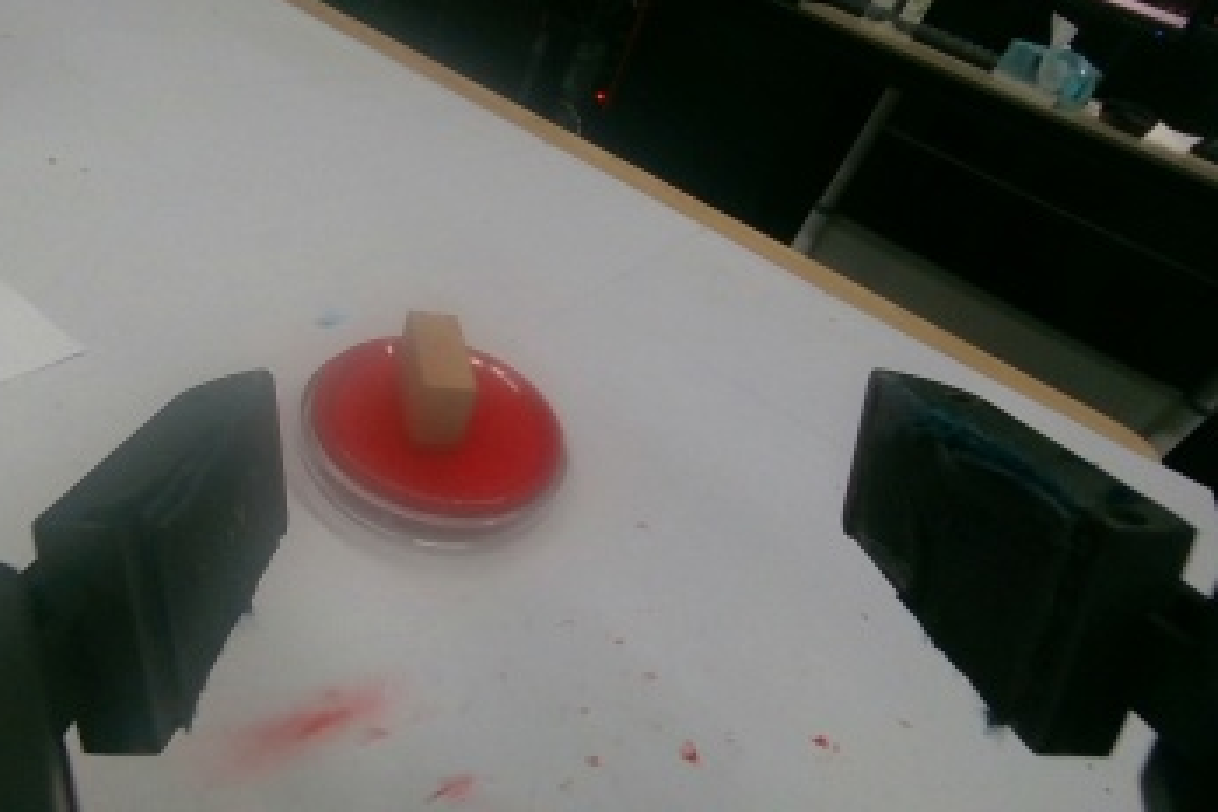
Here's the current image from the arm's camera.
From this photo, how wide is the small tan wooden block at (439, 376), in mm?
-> 20mm.
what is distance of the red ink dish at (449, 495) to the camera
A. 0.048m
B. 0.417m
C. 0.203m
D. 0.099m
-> C
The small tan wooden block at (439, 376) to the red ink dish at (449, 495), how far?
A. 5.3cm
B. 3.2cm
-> B
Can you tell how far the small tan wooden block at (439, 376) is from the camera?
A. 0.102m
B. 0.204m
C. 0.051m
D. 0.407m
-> B
